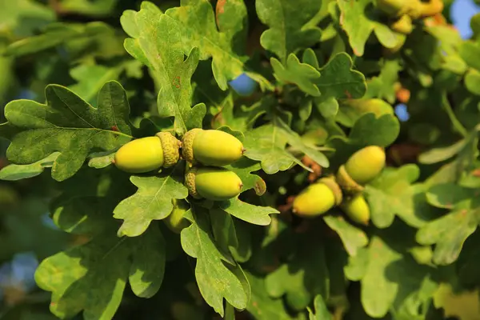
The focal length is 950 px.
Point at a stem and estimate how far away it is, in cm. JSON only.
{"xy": [454, 118], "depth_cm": 48.6}
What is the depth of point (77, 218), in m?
0.426
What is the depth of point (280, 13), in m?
0.427
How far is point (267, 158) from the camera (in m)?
0.389
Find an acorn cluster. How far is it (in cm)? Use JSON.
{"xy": [195, 156], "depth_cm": 37.4}
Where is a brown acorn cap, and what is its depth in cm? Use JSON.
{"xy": [170, 149], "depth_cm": 37.5}
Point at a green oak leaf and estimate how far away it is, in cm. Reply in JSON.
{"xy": [211, 264], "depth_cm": 37.0}
